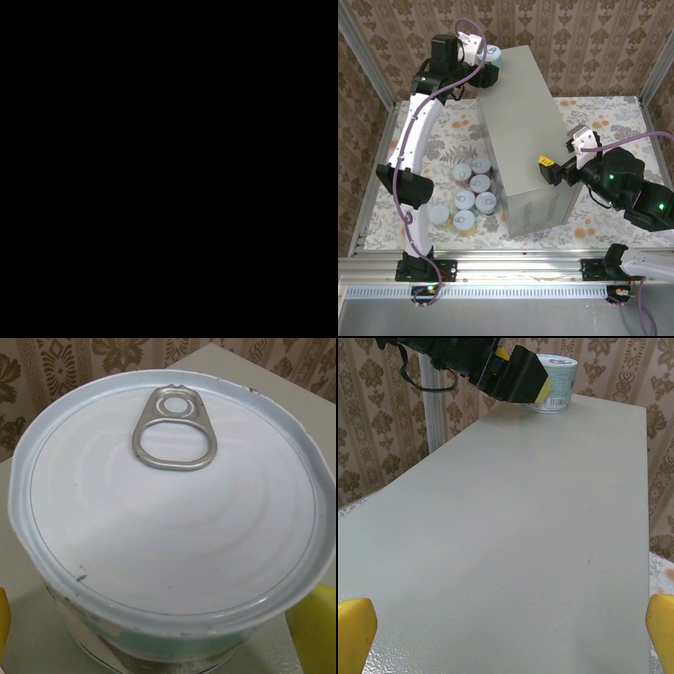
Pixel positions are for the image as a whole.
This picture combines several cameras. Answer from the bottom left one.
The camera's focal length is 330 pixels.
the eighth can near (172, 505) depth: 2.8 in
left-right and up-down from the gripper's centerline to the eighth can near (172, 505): 0.2 in to the right, 1.4 in up
